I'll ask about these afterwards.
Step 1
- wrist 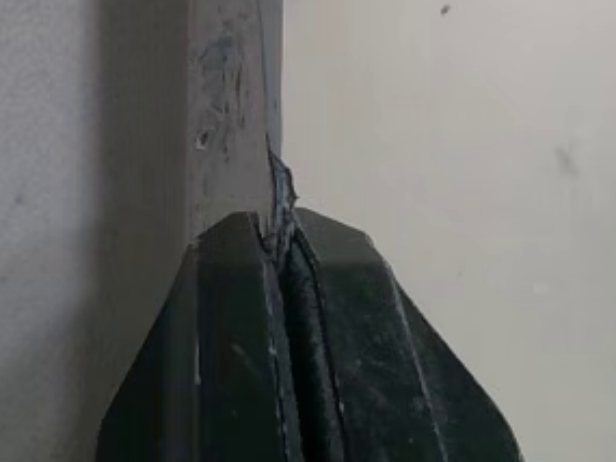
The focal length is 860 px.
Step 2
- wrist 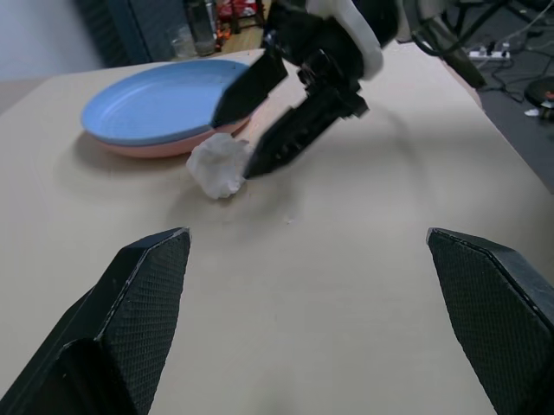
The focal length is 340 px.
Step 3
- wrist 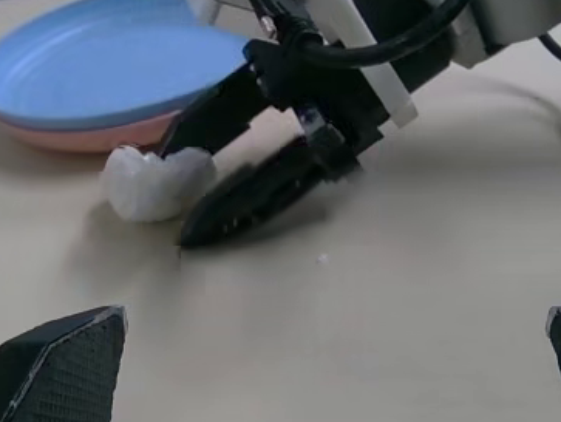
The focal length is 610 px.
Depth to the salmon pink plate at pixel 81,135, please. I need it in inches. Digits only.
12.6
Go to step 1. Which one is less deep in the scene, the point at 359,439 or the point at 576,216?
point at 359,439
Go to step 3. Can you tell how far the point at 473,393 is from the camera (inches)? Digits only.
7.6
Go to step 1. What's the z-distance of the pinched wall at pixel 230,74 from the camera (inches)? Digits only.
4.1
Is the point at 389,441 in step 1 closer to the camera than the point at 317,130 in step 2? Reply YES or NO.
YES
